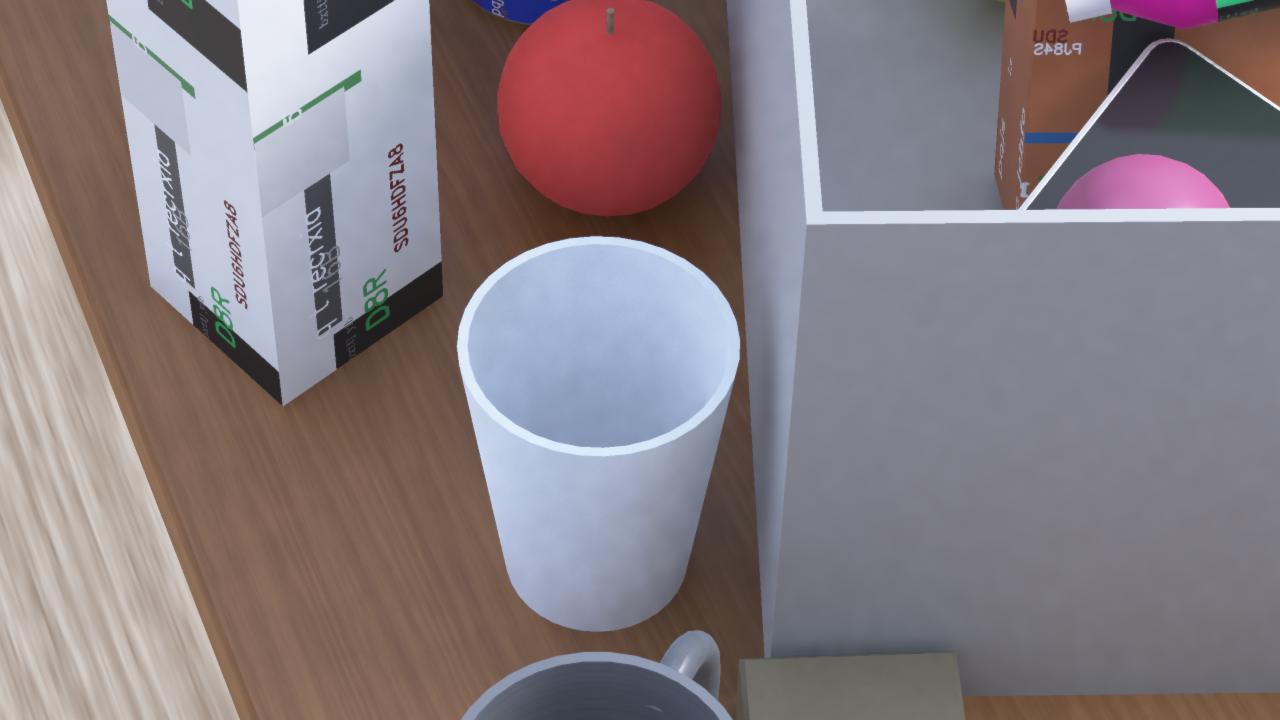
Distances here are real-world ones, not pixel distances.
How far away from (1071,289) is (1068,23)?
0.680ft

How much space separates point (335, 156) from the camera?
101.1 cm

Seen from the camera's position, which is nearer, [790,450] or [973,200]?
[790,450]

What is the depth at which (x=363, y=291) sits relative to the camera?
1068mm

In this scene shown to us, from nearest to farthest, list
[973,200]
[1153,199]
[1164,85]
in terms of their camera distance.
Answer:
[1153,199] < [1164,85] < [973,200]

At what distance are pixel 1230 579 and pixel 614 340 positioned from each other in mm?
198

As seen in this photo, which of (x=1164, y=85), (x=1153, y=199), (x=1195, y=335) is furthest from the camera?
(x=1164, y=85)

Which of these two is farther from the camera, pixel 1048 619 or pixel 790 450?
pixel 1048 619

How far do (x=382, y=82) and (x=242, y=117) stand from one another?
5.3 centimetres

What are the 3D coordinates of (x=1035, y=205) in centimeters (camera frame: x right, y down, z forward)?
(12.2, -4.8, 101.8)

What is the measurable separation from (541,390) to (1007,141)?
0.195m

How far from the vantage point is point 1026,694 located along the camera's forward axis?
3.314 feet

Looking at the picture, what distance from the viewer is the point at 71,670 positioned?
6.684ft

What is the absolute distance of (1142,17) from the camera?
3.336ft

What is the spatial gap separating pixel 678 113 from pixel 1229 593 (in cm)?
24.8

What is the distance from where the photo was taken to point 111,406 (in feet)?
7.108

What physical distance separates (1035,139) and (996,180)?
0.069 metres

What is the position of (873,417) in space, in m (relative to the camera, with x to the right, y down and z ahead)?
(0.064, 0.016, 0.900)

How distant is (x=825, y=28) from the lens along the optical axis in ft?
3.883

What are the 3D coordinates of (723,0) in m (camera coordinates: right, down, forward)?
(0.030, -0.130, 1.196)

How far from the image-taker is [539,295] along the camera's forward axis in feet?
3.247

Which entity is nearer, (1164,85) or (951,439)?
(951,439)

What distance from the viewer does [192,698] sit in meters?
2.026
